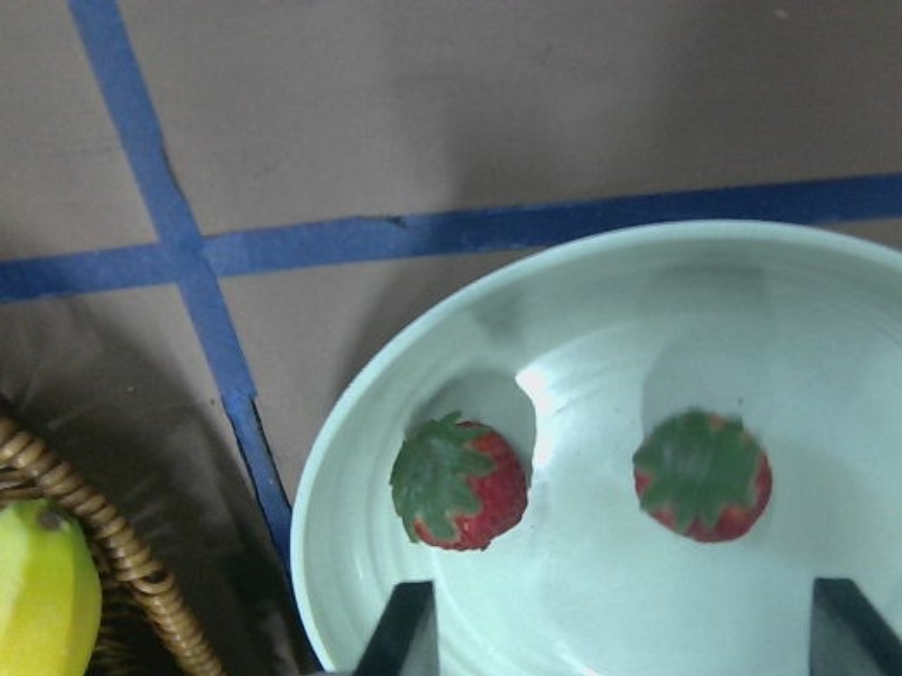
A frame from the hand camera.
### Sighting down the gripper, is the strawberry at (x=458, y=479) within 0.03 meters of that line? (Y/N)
N

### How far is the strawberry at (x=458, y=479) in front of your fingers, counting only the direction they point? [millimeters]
25 millimeters

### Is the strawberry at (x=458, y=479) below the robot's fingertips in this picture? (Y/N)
N

